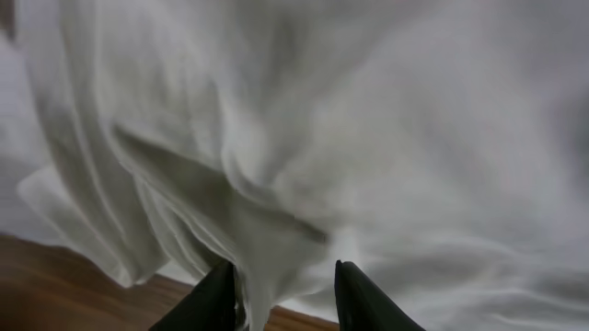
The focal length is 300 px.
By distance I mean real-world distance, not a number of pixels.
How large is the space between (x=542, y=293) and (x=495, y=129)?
6.2cm

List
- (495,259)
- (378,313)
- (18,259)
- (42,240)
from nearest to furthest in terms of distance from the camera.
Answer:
(378,313) < (495,259) < (42,240) < (18,259)

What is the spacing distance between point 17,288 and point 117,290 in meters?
0.10

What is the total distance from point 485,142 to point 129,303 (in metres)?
0.21

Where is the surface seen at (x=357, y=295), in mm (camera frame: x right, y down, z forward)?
(15, 31, 69)

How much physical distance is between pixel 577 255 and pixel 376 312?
6.9 centimetres

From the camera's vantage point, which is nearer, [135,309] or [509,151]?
[509,151]

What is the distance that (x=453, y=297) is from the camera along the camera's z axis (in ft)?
0.34

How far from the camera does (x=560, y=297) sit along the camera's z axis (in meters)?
0.09

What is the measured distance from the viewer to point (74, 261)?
0.18 meters

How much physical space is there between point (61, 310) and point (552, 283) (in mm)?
289

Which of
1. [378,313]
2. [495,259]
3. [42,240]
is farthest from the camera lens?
[42,240]

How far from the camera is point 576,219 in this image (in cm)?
8.0

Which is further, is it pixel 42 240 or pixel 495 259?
pixel 42 240

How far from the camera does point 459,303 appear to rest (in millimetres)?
104

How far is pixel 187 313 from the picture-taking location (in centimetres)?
6.0

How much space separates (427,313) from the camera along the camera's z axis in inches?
4.33

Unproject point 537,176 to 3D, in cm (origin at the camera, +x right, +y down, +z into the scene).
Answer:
(6.4, 0.3, 7.7)

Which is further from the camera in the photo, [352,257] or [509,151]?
[352,257]

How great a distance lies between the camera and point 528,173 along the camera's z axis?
77 mm

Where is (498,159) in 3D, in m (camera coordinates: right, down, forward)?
(0.054, -0.001, 0.077)

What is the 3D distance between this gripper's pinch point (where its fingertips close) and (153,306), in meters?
0.13

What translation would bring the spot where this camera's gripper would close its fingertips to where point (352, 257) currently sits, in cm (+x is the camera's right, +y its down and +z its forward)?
(2.2, -0.2, 1.2)

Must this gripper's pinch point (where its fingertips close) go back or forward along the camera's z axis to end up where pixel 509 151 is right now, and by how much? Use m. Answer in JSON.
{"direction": "back", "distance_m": 0.019}

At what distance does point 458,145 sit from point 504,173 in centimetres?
1.5

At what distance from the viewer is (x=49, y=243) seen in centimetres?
17.4

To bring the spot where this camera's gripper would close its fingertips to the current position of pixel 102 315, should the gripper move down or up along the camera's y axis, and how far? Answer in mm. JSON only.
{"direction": "down", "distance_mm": 70}
